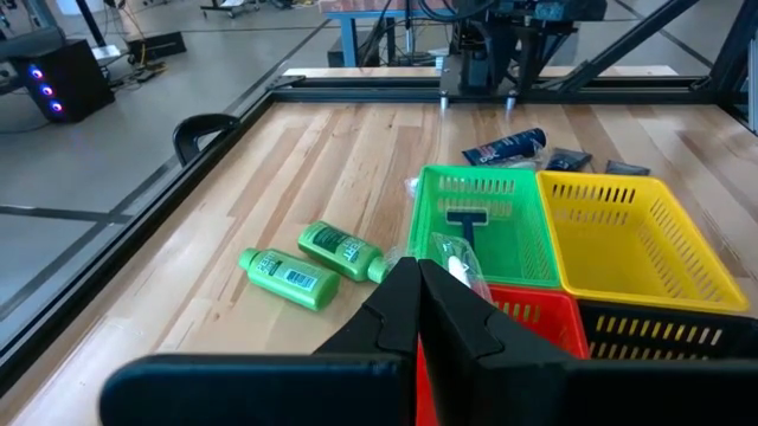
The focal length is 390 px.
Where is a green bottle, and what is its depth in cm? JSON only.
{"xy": [299, 279], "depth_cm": 32.9}
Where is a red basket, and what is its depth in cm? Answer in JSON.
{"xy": [543, 309], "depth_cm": 26.4}
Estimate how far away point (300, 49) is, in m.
3.948
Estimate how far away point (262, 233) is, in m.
0.420
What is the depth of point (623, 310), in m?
0.250
